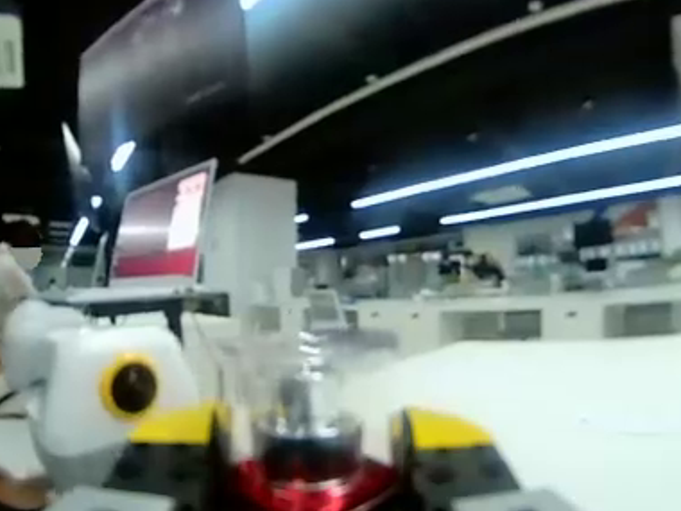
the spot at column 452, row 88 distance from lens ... 327.6 cm.
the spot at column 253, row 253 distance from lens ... 494.7 cm.
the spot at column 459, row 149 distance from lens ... 466.6 cm.
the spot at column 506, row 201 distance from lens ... 497.5 cm.
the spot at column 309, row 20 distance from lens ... 240.6 cm.
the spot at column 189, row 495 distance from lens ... 6.0 cm.
